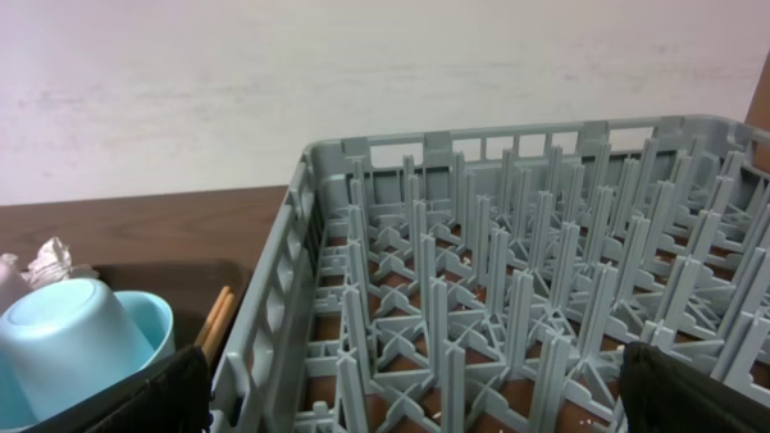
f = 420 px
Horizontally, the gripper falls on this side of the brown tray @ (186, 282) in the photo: right
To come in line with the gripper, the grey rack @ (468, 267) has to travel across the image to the left.
